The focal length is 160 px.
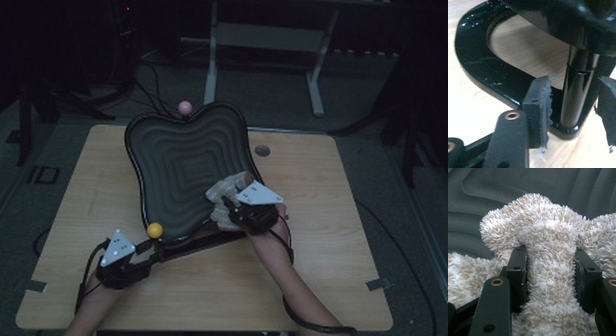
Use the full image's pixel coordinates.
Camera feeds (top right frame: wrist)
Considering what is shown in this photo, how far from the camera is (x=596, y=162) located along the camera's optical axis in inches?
4.99

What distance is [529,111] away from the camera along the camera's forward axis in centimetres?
7.6

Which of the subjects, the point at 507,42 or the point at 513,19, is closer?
the point at 507,42

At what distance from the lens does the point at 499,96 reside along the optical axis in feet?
0.556

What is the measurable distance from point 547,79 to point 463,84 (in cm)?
12.3

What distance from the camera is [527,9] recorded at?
6.0 centimetres

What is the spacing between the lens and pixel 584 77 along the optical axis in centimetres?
7.9

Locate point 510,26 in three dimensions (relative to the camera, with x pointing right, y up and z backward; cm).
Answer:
(-3.5, 9.4, -27.4)

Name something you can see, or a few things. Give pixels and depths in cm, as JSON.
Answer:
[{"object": "glossy stand post", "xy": [579, 88], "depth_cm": 8.4}]

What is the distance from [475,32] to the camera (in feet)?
0.771

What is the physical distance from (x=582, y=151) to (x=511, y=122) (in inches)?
3.62

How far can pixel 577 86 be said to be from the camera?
0.084 metres

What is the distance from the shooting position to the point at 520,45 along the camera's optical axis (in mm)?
238

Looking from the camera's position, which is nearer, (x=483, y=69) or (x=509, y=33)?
(x=483, y=69)

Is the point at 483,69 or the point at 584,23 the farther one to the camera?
the point at 483,69

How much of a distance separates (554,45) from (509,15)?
4.17 inches

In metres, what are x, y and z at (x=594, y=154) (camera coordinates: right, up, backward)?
(0.053, -0.061, -0.131)

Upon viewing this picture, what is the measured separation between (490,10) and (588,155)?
252 millimetres
